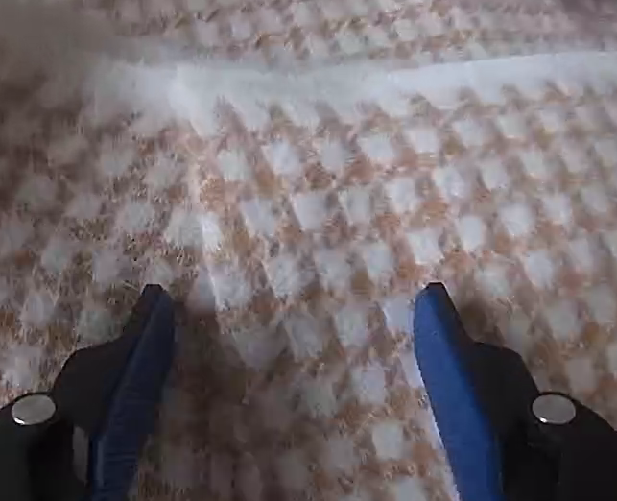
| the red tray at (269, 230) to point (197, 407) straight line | no red tray visible |
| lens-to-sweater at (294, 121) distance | 14 cm |
